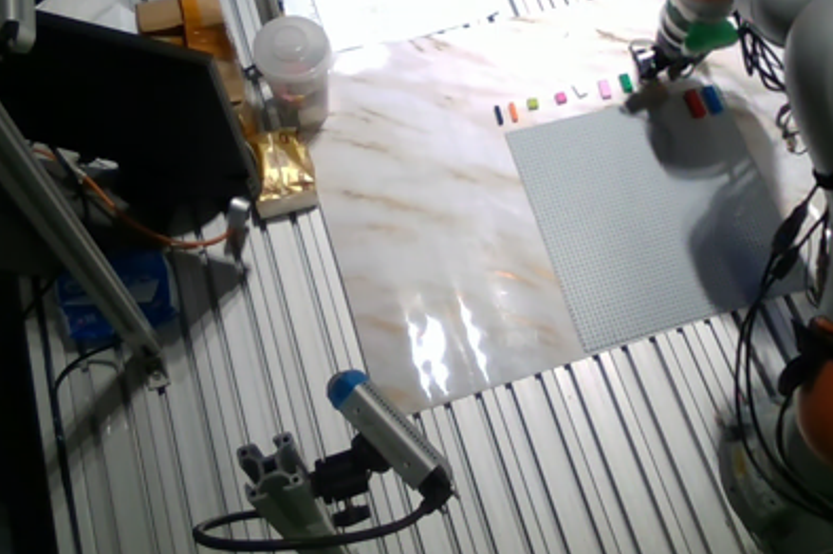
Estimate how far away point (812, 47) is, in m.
0.871
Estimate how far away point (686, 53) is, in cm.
144.4
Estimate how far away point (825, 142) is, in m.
0.904
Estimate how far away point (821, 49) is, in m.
0.864
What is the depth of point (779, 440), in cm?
117.3
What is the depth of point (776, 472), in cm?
117.9
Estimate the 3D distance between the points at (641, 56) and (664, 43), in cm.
5.1
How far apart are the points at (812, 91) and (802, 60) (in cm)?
3.1
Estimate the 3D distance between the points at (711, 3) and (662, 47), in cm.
18.5
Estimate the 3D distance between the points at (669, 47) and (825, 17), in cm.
58.2
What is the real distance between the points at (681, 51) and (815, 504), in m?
0.663
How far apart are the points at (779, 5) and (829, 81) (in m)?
0.191
